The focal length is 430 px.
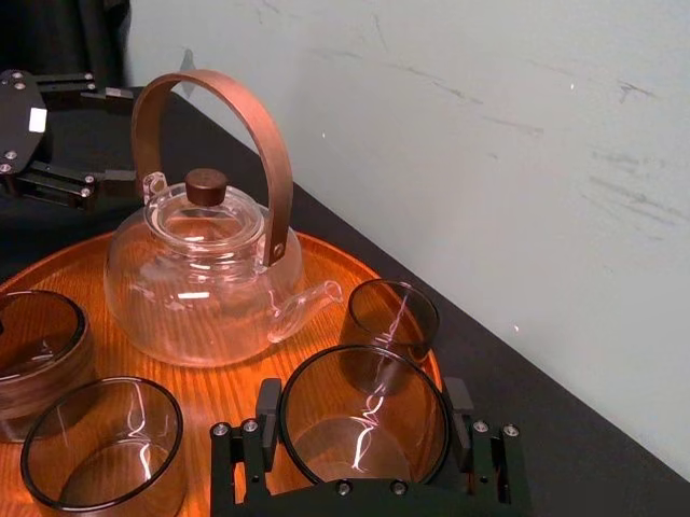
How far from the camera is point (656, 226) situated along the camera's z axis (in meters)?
0.282

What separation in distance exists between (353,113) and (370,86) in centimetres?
3.8

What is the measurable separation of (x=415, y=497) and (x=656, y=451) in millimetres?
309

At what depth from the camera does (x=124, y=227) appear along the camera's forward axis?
292mm

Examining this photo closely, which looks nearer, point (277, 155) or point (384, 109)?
point (277, 155)

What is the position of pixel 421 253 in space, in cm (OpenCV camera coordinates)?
(7.7, -1.2, 44.5)

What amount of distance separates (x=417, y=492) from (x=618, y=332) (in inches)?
10.71

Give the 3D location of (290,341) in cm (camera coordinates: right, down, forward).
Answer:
(-4.5, 6.1, 33.7)

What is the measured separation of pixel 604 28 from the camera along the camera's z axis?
0.272m

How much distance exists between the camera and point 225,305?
0.273 m

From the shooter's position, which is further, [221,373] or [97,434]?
[221,373]

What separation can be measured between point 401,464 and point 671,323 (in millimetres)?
231

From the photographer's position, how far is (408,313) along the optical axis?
1.070 feet

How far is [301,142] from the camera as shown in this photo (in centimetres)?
54.4

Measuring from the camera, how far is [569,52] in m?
0.290

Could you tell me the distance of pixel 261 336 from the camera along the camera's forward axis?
0.293 m

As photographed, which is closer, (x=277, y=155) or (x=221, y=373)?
(x=277, y=155)
